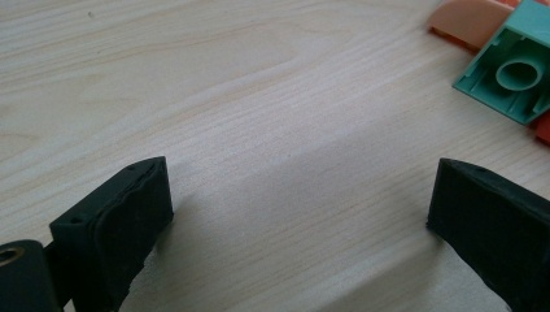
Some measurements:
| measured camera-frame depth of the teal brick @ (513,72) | 11 cm. |
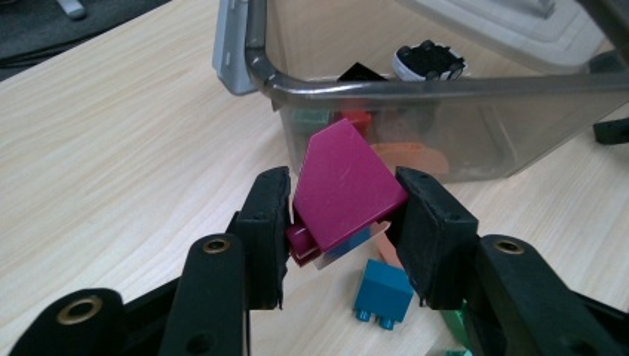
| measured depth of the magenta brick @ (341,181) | 10 cm. |
